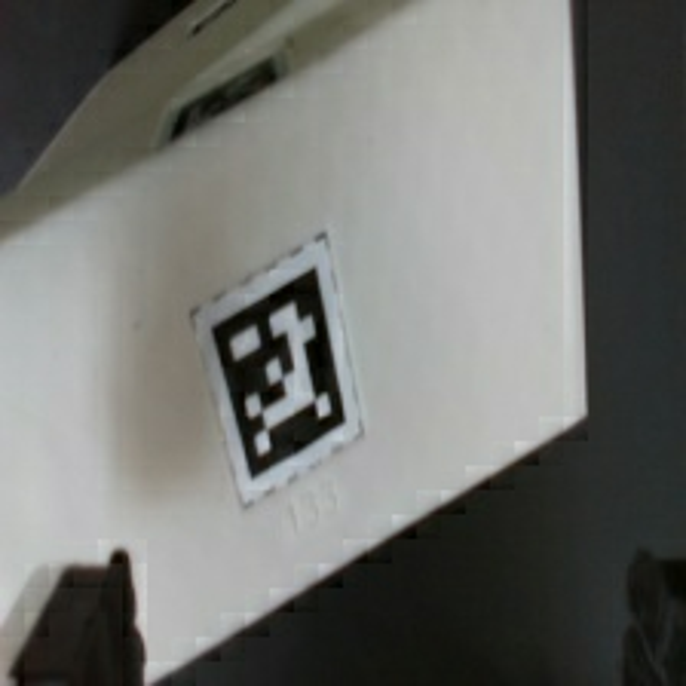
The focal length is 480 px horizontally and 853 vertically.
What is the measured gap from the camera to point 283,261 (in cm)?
8.4

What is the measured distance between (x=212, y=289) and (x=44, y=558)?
43mm

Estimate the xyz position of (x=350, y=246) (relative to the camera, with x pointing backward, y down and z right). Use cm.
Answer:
(-8.6, -0.9, 0.0)

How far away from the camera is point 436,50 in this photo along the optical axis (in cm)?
8.2

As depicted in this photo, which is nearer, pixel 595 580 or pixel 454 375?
pixel 454 375

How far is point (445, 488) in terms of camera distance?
100 millimetres

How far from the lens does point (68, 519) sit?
8.8 centimetres

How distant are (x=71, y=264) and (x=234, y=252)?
0.084 feet

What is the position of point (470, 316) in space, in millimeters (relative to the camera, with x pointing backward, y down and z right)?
(-92, -2, 23)

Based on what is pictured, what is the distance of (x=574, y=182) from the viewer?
9.0 cm

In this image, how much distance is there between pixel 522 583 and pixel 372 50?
1.082ft

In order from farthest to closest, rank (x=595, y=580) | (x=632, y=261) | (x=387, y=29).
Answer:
1. (x=595, y=580)
2. (x=632, y=261)
3. (x=387, y=29)

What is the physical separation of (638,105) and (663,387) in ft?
0.398

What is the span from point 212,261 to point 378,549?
0.258m

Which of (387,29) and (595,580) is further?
(595,580)

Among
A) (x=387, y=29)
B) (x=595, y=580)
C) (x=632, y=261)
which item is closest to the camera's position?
(x=387, y=29)

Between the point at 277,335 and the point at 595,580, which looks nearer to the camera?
the point at 277,335

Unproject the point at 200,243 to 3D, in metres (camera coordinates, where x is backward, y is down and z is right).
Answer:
(-0.082, -0.009, -0.025)

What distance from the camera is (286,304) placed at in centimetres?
8.6

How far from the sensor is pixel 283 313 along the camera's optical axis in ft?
0.283

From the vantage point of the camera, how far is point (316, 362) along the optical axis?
89 millimetres

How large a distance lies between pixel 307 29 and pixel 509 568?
312 millimetres

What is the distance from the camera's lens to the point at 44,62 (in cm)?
21.7
